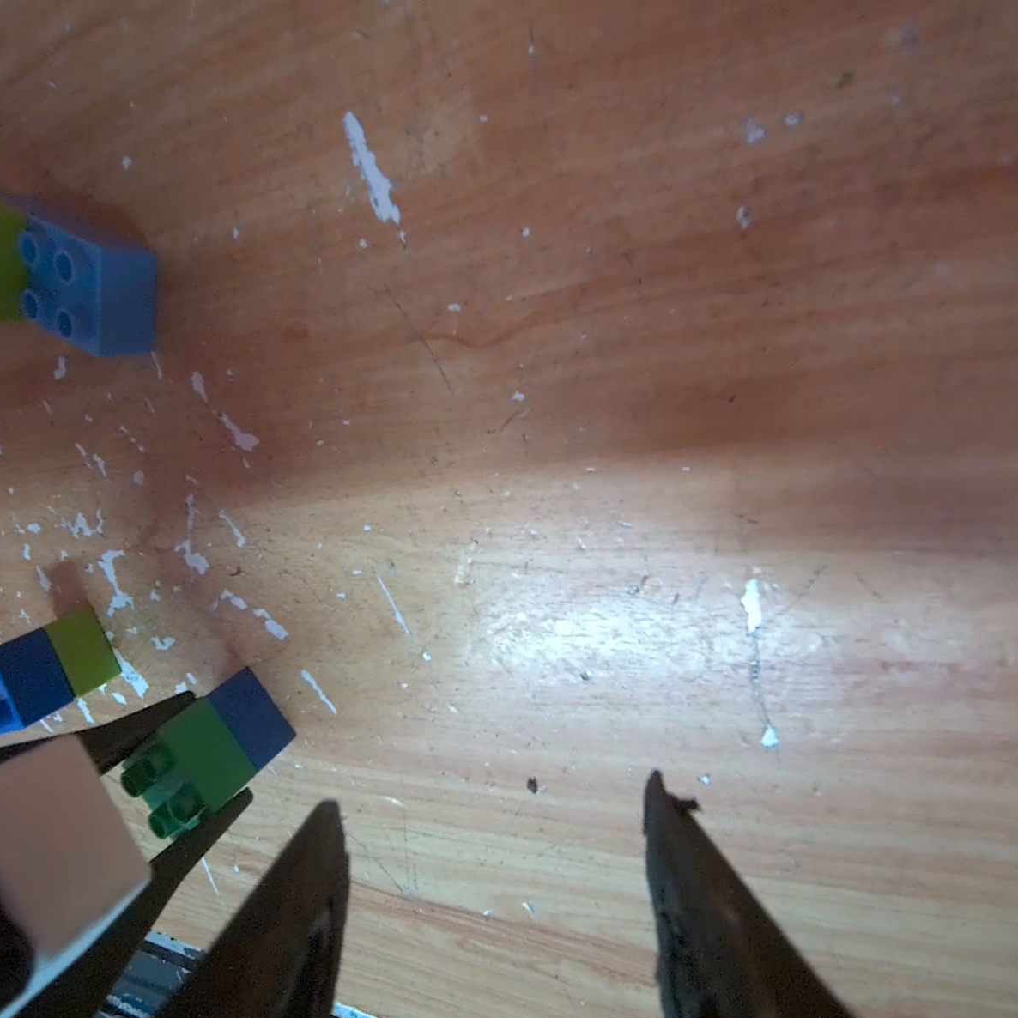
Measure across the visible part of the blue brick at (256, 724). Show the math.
Physical span ~ 3.5 cm
Endpoints: (226, 680), (277, 754)
Span in pixels = sqrt((277 - 226)**2 + (754 - 680)**2) = 90 px
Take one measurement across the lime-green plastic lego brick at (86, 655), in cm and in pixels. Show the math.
Physical span ~ 3.5 cm
Endpoints: (68, 615), (100, 687)
Span in pixels = sqrt((100 - 68)**2 + (687 - 615)**2) = 79 px
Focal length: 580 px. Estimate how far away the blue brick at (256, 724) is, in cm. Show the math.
Distance from the camera = focal length * physical span / span in pixels = 580 * 3.5 / 90 = 22.6 cm
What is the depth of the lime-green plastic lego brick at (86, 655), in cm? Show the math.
Distance from the camera = focal length * physical span / span in pixels = 580 * 3.5 / 79 = 25.7 cm
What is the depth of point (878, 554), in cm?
13.0
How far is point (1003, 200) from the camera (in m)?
0.107
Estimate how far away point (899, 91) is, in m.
0.109
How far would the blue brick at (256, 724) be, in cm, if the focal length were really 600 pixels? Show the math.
Distance from the camera = focal length * physical span / span in pixels = 600 * 3.5 / 90 = 23.3 cm
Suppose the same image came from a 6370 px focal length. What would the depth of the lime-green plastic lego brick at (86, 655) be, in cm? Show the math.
Distance from the camera = focal length * physical span / span in pixels = 6370 * 3.5 / 79 = 282.2 cm
